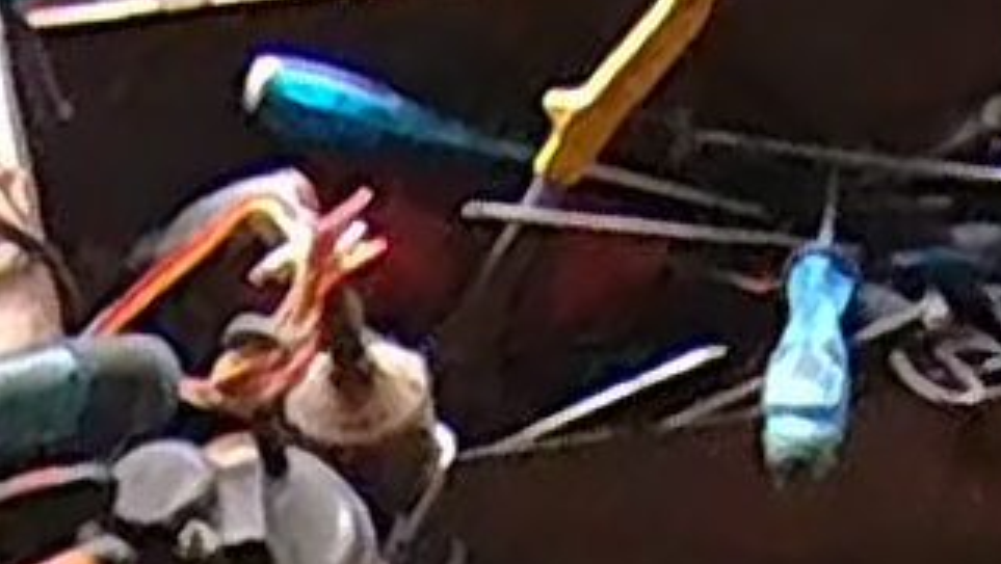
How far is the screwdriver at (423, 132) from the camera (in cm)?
94.2
